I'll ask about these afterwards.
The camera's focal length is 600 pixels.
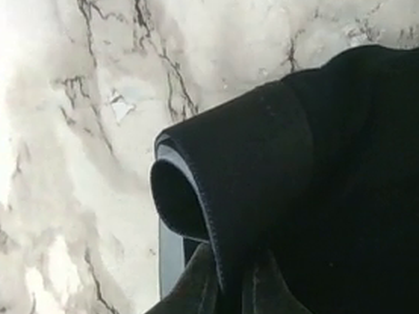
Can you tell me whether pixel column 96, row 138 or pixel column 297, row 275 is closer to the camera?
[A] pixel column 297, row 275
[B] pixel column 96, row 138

[A] pixel column 297, row 275

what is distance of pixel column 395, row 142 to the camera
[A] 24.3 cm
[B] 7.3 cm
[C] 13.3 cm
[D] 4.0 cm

[C] 13.3 cm

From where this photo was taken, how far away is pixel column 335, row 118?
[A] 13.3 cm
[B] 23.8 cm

[A] 13.3 cm

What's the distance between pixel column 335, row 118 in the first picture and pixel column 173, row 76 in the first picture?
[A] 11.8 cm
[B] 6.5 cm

[B] 6.5 cm

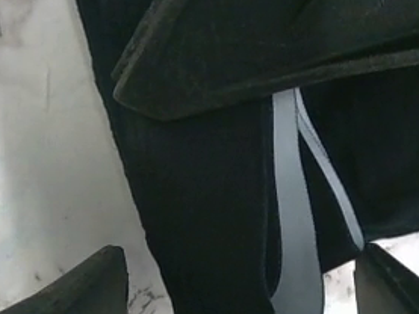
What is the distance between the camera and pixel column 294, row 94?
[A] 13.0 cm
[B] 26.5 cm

[A] 13.0 cm

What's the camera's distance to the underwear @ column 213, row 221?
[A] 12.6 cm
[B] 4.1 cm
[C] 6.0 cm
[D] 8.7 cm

[A] 12.6 cm

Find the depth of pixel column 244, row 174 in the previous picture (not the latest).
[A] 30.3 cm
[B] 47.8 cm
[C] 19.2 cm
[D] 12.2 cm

[D] 12.2 cm

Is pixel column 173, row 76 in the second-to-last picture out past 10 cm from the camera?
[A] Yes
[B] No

[A] Yes

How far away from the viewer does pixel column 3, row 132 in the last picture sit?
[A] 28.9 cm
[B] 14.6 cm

[B] 14.6 cm

